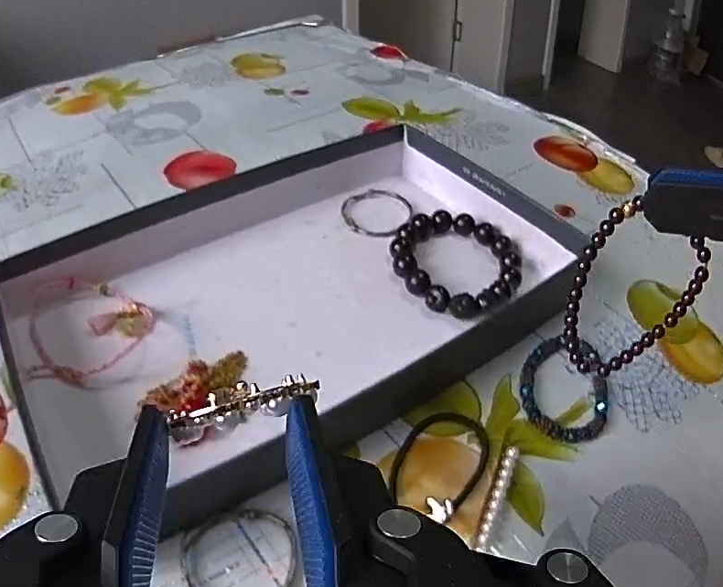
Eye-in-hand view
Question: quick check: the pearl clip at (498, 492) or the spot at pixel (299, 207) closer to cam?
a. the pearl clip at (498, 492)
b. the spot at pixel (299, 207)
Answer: a.

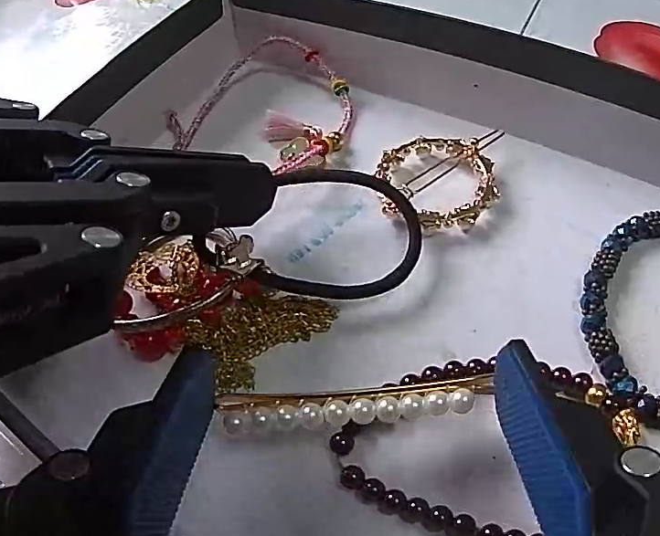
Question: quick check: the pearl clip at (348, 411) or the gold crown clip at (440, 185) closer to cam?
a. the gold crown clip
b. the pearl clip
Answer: b.

